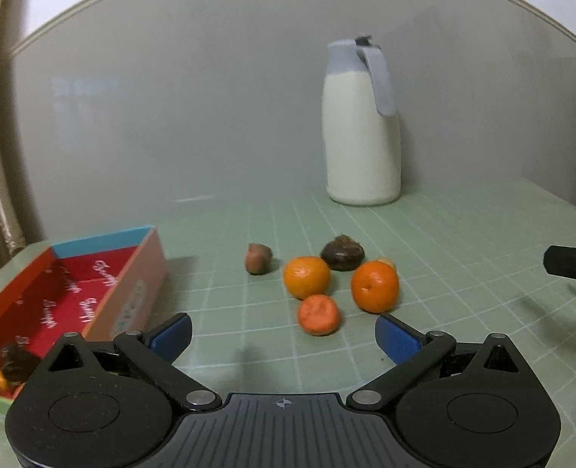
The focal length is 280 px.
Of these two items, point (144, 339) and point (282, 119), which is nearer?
point (144, 339)

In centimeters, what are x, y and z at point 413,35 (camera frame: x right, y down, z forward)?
(25.5, -40.9, 43.1)

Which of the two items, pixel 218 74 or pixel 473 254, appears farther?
pixel 218 74

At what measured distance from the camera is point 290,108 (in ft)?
1.593

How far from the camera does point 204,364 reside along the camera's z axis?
17.8cm

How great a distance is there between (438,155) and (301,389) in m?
0.556

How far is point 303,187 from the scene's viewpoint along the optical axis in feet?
1.778

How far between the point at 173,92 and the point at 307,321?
48.2 cm

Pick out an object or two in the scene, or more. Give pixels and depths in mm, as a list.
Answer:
- smallest orange fruit (318, 313): 191 mm
- green gridded table mat (455, 250): 280 mm
- white thermos jug (362, 138): 384 mm
- red-lined box (133, 285): 204 mm
- dark rough-skinned fruit (342, 252): 265 mm

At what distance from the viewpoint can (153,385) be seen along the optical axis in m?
0.063

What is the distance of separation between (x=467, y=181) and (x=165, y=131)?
2.114 feet

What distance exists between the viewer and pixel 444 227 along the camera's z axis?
335 millimetres

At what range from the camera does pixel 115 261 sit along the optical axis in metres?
0.290

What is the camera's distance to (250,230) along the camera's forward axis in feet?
1.293

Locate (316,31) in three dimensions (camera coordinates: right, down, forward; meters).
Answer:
(0.054, -0.380, 0.429)

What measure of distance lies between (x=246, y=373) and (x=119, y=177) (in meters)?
0.513

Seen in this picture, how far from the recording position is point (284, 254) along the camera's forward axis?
318 millimetres

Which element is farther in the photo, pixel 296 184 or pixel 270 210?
pixel 296 184
